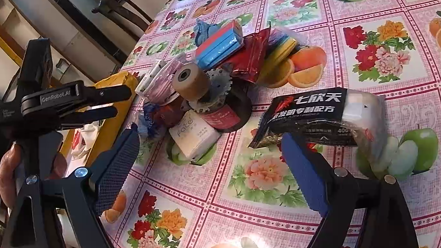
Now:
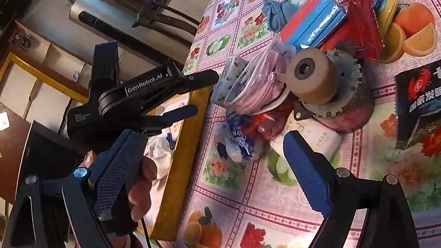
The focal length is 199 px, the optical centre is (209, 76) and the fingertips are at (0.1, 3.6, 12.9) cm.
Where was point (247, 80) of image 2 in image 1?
[156, 78]
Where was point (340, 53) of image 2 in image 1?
[223, 72]
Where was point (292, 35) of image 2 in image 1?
[202, 53]
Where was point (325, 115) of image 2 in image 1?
[198, 111]
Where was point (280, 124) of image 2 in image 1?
[178, 116]
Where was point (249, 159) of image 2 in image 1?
[153, 139]
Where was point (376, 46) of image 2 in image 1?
[258, 73]
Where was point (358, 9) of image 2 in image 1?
[257, 43]
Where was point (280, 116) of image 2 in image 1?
[178, 109]
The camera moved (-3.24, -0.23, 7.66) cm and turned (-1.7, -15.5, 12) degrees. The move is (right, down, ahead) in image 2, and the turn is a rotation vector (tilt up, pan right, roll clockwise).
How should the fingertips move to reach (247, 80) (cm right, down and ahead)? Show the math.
Same point in image 1: (156, 78)
Lens distortion: small
Corrected for the turn = (156, 78) rotated by (1.7, 15.5, -12) degrees = (212, 77)
Shift in x = 212 - 247 = -35 px
Pixels from centre = 212 - 209 = 3 px
Depth = (focal length * move right - pixels from centre * move ahead) / shift = (199 * (-3.24) - 3 * 7.66) / (-35) = (-644.76 - 22.98) / (-35) = -667.74 / (-35) = 19.1 cm
Right of the camera ~ 3.8 cm
Down from the camera ~ 0.4 cm
Offset = (right, down, depth) - fingertips = (3.8, 0.4, 19.1) - (0.1, 3.6, 12.9) = (3.7, -3.2, 6.2) cm
Between the fingers? no
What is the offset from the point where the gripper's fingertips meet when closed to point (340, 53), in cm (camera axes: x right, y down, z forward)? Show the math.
Same point in image 1: (223, 72)
Lens distortion: too large to triangulate
Depth ~ 13.2 cm
Right of the camera ~ 10.4 cm
Down from the camera ~ -1.8 cm
Offset = (right, down, depth) - fingertips = (10.4, -1.8, 13.2) - (0.1, 3.6, 12.9) = (10.3, -5.4, 0.3) cm
Between the fingers? no
